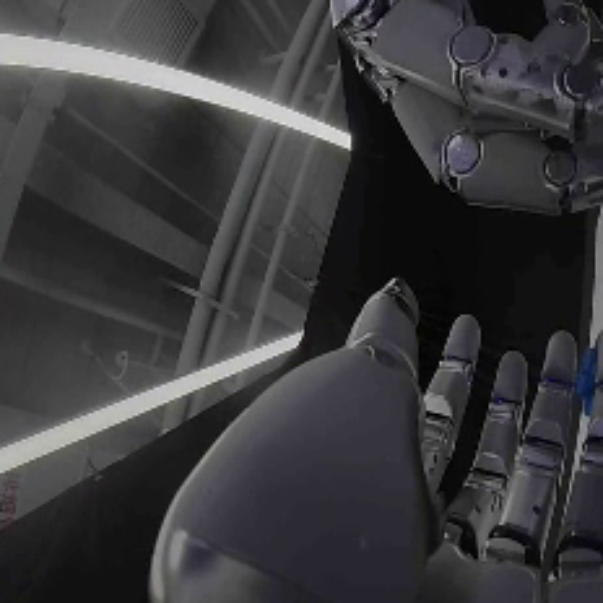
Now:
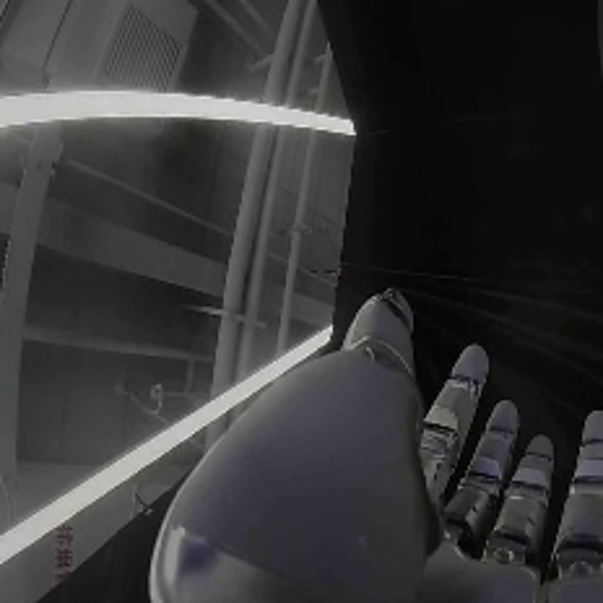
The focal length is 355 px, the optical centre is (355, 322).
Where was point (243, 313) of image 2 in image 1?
[218, 299]
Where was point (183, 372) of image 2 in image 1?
[150, 345]
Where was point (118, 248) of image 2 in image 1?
[105, 208]
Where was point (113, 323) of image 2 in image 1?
[89, 281]
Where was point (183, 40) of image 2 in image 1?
[200, 17]
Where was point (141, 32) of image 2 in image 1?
[161, 0]
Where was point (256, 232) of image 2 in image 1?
[242, 223]
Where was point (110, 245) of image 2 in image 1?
[97, 204]
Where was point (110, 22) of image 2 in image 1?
out of view
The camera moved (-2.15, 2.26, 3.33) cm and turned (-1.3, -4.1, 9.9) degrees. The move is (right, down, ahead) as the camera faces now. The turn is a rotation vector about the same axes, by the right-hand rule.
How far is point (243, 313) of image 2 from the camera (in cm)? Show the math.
Match in image 1: (218, 299)
Lens distortion: small
Corrected for the turn = (218, 299) rotated by (1.3, 4.1, -9.9) degrees = (244, 313)
Disparity in x = 244 − 243 = 1 px, too small to triangulate
Depth ≈ 230.2 cm
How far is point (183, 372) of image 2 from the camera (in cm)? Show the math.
Match in image 1: (150, 345)
Lens distortion: too large to triangulate
Depth ≈ 245.7 cm
